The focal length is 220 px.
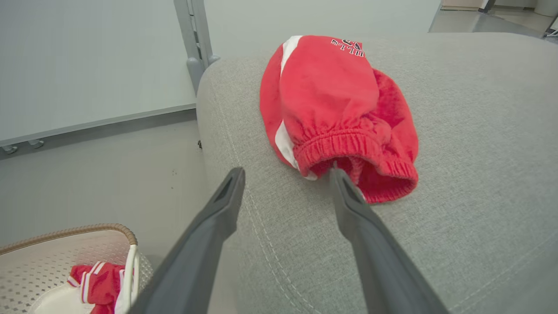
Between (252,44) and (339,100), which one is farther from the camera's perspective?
(252,44)

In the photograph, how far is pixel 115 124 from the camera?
0.79m

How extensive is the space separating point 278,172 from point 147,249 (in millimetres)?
450

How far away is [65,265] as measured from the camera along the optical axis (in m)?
0.39

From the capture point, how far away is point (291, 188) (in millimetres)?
194

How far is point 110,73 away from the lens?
62.2 centimetres

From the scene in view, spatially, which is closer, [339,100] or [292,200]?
[339,100]

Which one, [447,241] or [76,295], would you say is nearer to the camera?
[447,241]

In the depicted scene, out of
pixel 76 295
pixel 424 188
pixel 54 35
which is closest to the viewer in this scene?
pixel 424 188

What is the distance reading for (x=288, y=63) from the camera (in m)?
0.24

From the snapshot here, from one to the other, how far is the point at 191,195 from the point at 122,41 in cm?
47.3

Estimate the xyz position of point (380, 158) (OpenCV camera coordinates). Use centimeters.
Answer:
(6.6, 0.1, 13.6)

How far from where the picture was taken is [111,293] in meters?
0.34

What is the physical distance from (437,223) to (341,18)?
2.665 ft

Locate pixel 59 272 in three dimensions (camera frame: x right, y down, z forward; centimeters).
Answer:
(-41.8, 22.1, 38.7)

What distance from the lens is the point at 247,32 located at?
0.68 m

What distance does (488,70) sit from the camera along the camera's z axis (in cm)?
34.3

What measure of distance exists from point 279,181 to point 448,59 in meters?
0.40

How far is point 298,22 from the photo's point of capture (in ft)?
2.34

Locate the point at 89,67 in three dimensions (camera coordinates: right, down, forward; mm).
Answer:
(-539, -256, 591)

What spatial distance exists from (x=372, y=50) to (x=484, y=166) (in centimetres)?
27.9

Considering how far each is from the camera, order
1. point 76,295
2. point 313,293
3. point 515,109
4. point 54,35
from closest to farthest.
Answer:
point 313,293 → point 515,109 → point 76,295 → point 54,35

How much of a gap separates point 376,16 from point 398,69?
638 mm
